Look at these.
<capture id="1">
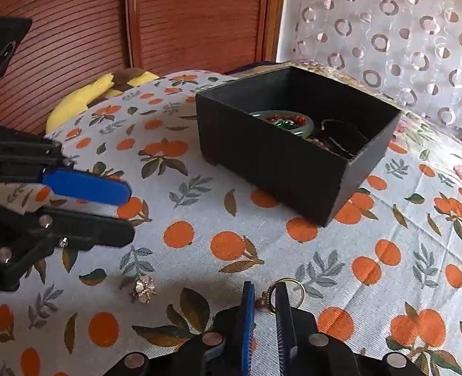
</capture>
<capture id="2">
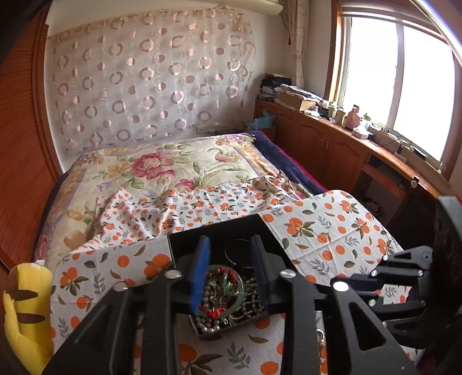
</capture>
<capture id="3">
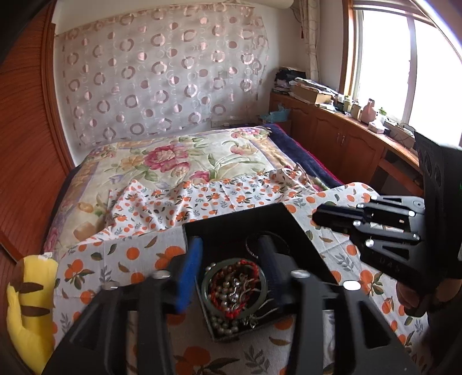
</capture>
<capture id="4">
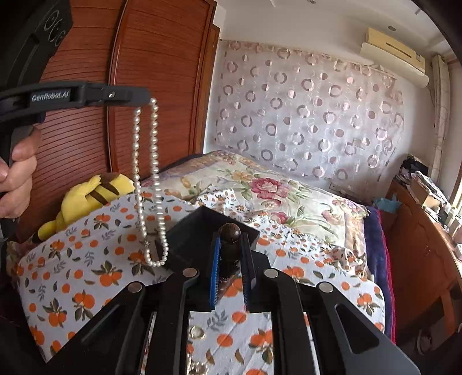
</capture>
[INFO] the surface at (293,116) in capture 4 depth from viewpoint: 1768 mm.
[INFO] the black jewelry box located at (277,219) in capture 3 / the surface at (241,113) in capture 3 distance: 1977 mm.
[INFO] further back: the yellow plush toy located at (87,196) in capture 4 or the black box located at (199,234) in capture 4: The yellow plush toy.
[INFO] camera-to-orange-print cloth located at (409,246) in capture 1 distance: 142 mm.
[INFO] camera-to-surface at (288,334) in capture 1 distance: 73 mm.
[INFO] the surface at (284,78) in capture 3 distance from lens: 1662 mm.
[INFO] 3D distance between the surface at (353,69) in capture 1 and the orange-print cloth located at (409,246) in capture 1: 2059 mm.
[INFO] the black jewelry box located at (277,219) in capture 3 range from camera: 221 mm.
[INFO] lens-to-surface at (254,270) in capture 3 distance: 173 mm.
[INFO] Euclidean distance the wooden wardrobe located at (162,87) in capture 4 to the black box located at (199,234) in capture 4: 983 mm.
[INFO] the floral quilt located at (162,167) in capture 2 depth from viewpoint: 933 mm.
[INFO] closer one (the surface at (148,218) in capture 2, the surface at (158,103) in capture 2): The surface at (148,218) in capture 2.
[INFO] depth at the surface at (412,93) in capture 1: 1449 mm.
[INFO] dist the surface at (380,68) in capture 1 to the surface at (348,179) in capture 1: 2005 mm.
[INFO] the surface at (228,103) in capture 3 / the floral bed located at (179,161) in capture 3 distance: 1268 mm.
